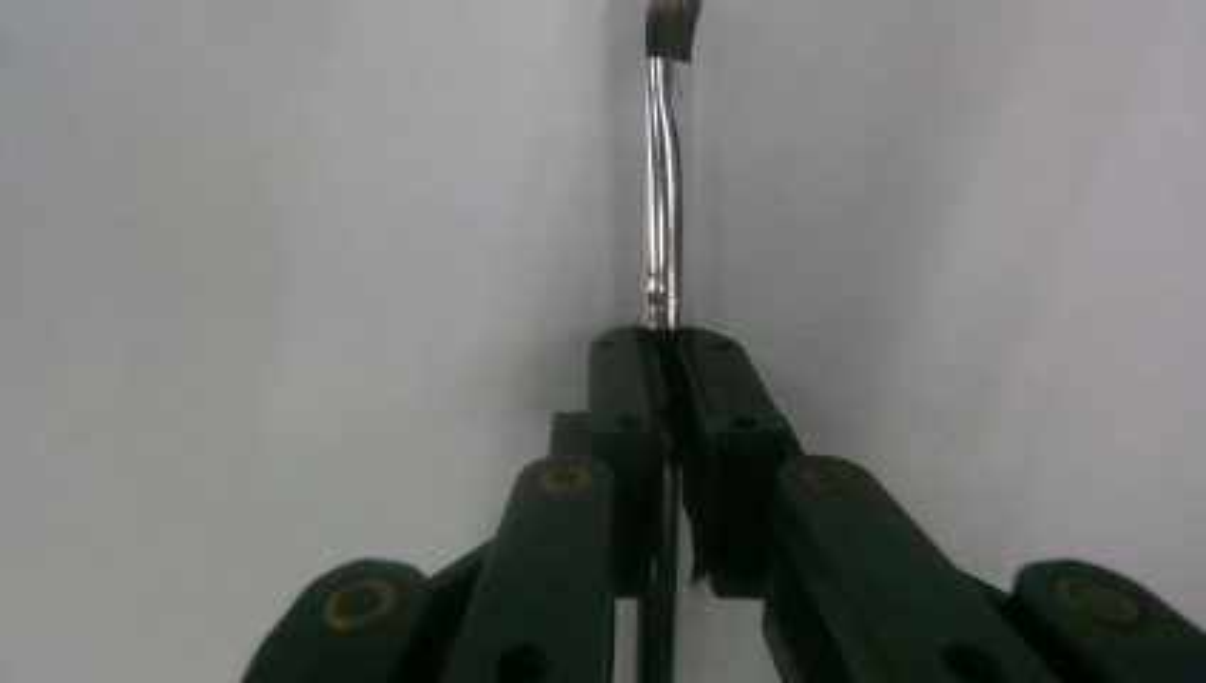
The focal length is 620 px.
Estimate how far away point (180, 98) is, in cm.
9.1
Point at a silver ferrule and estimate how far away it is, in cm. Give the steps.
Location: (666, 72)
Endpoints: (663, 328), (667, 61)
Apparent size = √((667 − 663)² + (328 − 61)²) = 267 px
True size ≈ 4.1 cm
Distance = focal length × true size / apparent size = 620 × 4.1 / 267 = 9.5 cm
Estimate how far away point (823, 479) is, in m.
0.069
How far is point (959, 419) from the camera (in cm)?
11.1
